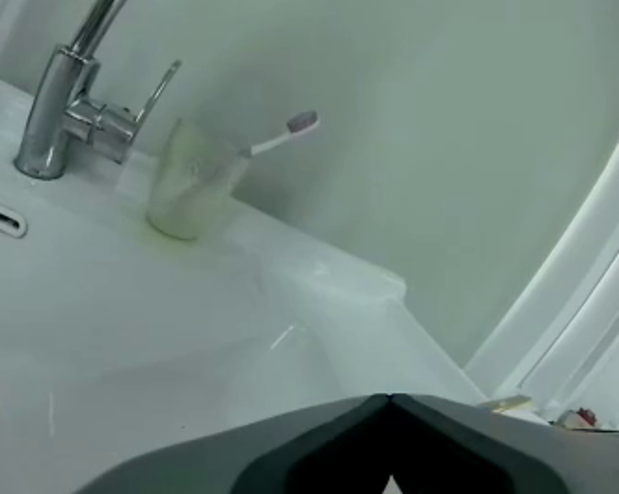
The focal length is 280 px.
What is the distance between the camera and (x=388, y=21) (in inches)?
15.85

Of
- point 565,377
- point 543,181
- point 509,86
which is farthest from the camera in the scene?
point 565,377

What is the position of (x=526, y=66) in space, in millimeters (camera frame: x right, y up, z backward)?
(490, 456, -482)

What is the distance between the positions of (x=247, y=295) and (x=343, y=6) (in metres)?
0.46

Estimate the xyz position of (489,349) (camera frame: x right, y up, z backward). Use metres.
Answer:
(0.713, -0.424, -0.940)

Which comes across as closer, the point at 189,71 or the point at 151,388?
the point at 151,388

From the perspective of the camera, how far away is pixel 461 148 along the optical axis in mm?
547

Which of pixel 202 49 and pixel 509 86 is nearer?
pixel 202 49

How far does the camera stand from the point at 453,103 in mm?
495

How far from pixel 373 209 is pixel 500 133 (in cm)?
38.0

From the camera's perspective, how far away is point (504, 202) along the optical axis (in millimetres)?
651

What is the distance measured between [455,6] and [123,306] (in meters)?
0.69

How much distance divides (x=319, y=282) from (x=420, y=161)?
0.34 meters

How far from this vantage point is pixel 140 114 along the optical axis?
234 millimetres

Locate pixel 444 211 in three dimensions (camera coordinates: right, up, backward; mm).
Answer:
(316, 89, -613)

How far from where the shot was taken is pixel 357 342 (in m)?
0.35

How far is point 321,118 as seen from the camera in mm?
457

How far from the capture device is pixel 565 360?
4.011 feet

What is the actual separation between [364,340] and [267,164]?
31.3cm

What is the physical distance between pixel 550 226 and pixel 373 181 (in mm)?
762

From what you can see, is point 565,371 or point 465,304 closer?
point 465,304

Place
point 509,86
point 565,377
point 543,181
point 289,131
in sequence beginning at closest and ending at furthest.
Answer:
point 289,131
point 509,86
point 543,181
point 565,377

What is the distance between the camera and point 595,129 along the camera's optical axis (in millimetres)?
621
